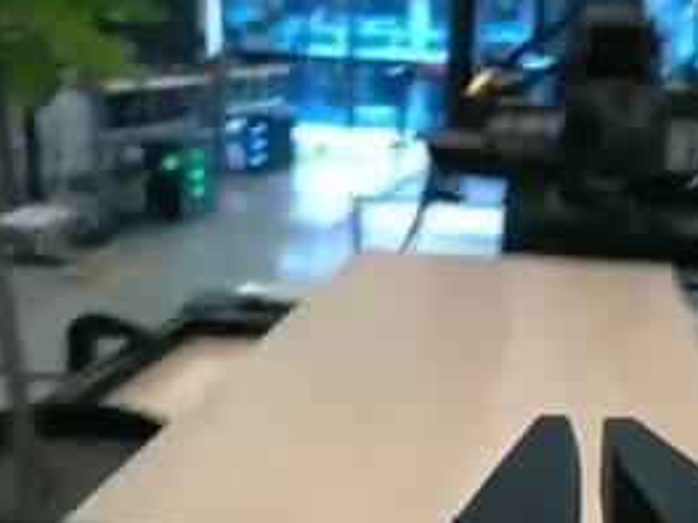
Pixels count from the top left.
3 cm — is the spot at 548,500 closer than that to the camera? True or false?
false
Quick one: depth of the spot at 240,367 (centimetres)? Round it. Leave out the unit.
35
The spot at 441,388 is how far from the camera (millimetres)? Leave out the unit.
330
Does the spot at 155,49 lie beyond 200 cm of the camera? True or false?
true
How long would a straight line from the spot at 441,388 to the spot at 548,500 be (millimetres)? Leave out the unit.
255
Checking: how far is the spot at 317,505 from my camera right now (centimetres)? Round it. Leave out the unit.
25
